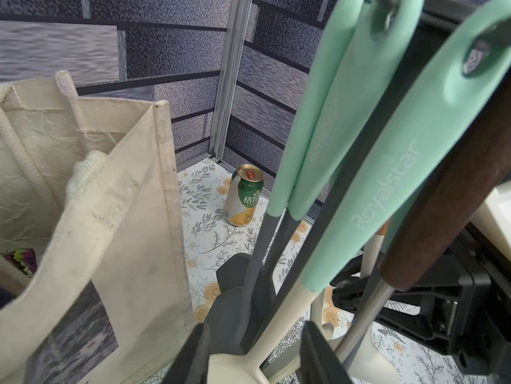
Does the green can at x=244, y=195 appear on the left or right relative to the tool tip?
left
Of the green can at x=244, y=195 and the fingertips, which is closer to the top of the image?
The green can at x=244, y=195.
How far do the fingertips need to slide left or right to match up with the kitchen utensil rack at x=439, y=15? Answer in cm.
5.9 right
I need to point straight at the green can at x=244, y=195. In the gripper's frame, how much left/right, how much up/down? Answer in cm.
1.2 left, 15.9 down
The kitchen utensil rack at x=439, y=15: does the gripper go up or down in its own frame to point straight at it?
up
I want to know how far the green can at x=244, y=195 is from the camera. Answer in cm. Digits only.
51.1
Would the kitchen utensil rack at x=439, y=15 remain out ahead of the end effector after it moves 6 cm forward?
No.
